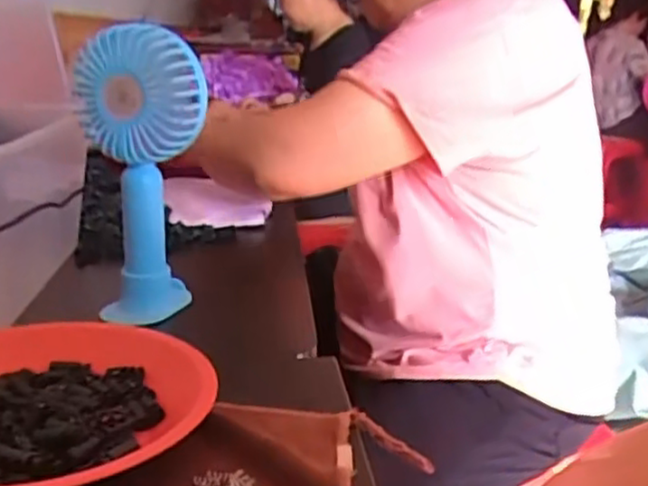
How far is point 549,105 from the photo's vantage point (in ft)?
2.675

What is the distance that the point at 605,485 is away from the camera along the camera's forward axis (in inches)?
9.80

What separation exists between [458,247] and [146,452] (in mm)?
558

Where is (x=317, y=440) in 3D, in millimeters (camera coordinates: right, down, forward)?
(-3, 107, 387)

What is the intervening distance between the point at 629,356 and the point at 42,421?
1.260m

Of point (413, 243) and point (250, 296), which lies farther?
point (413, 243)

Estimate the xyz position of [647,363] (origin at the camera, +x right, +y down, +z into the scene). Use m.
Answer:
(0.624, 0.233, 1.394)

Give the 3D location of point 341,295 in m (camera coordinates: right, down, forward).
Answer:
(0.023, 0.070, 0.944)

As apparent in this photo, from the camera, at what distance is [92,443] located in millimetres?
347

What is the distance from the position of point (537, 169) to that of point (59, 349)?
57.6 cm

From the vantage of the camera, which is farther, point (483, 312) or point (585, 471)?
point (483, 312)

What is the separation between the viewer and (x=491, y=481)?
2.530 ft

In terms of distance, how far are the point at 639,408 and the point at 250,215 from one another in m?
0.963

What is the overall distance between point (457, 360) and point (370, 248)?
0.163m

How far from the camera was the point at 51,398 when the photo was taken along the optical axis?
0.404 m

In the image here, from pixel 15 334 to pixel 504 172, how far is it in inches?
21.61

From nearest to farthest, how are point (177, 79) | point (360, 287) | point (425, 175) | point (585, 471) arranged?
point (585, 471) < point (177, 79) < point (425, 175) < point (360, 287)

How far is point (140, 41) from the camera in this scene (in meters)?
0.555

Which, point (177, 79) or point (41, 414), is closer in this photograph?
point (41, 414)

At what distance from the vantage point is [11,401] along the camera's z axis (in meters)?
0.377

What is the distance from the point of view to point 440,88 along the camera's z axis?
760mm

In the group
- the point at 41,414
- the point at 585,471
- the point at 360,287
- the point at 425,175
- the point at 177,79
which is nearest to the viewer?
the point at 585,471

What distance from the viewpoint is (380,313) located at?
851 mm
